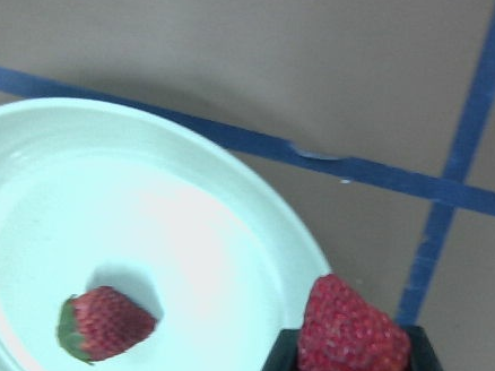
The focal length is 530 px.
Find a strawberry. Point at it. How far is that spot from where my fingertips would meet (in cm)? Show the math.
Where the fingertips would meet: at (348, 356), depth ≈ 15.9 cm
Strawberry: at (353, 353), depth ≈ 12.0 cm
Forward = object depth - fingertip depth = 12.0 - 15.9 = -3.9 cm
Right of the fingertips ≈ -0.2 cm
Down from the fingertips ≈ -1.0 cm
Distance = sqrt(forward^2 + right^2 + down^2) = sqrt((-3.9)^2 + (-0.2)^2 + (-1.0)^2) = 4.0 cm
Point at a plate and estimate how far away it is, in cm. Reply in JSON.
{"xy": [69, 196], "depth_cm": 21.8}
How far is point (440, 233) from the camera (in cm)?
21.3
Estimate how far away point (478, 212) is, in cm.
20.8
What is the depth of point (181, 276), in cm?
22.7
